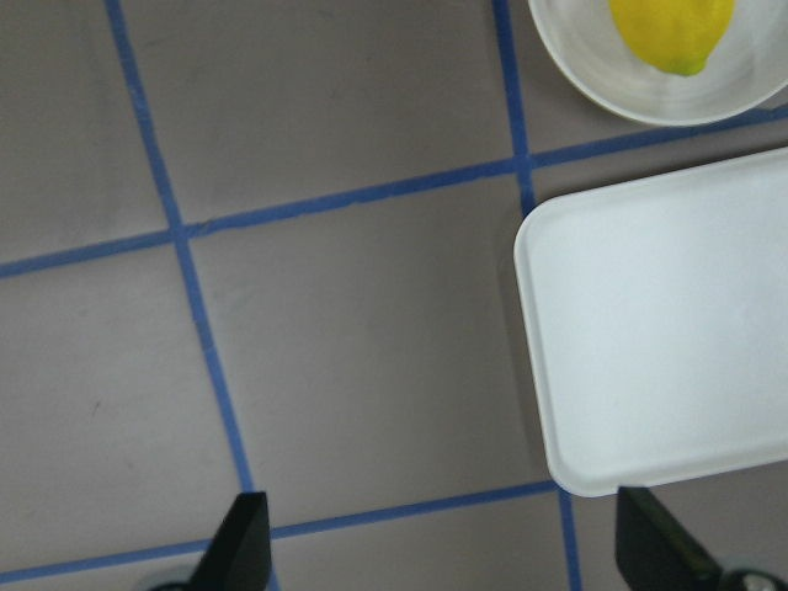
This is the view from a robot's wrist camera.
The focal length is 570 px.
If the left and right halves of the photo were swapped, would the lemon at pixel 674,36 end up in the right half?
no
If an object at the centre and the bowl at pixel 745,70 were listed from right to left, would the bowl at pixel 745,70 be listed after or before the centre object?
before
